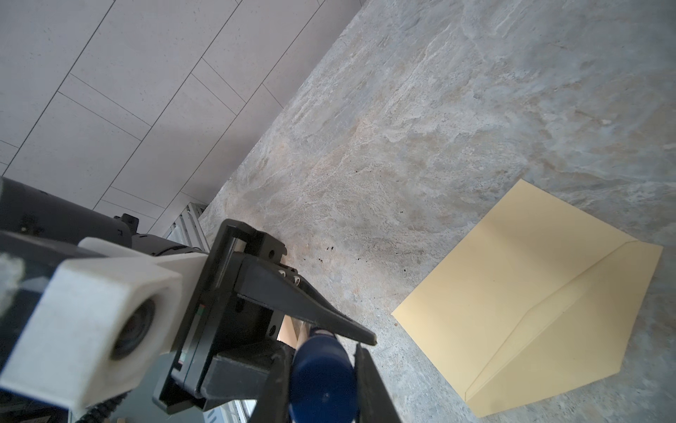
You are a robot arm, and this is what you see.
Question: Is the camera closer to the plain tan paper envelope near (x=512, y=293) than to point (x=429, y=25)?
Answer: yes

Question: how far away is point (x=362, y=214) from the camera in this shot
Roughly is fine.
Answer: about 38 cm

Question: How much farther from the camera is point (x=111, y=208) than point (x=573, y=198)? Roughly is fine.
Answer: about 30 cm

